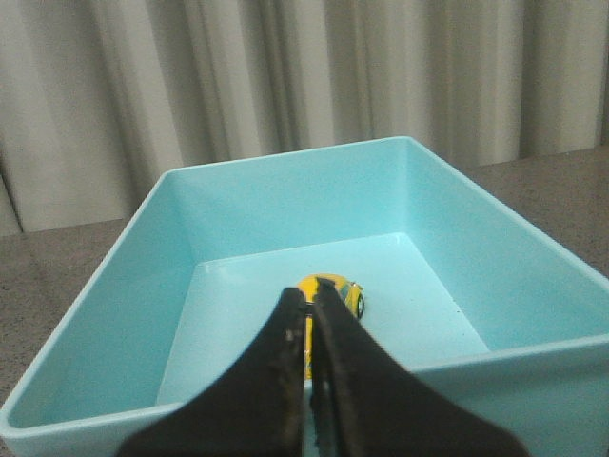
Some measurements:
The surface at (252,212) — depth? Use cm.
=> 45.2cm
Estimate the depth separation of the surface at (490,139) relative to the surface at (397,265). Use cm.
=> 25.3cm
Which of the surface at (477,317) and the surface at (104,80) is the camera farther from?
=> the surface at (104,80)
